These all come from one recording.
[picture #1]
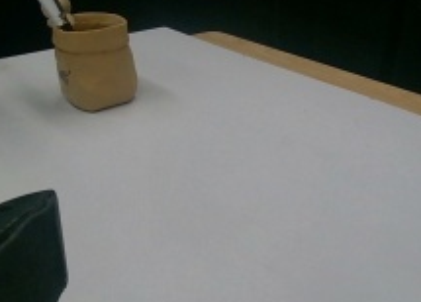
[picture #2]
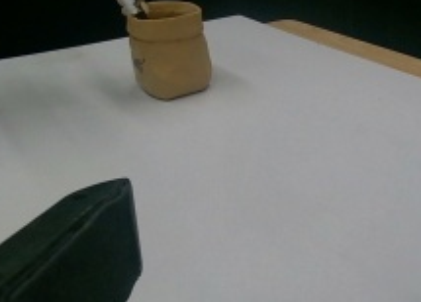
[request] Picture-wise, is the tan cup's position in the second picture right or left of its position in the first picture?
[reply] right
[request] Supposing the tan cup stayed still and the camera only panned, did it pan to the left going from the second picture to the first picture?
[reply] no
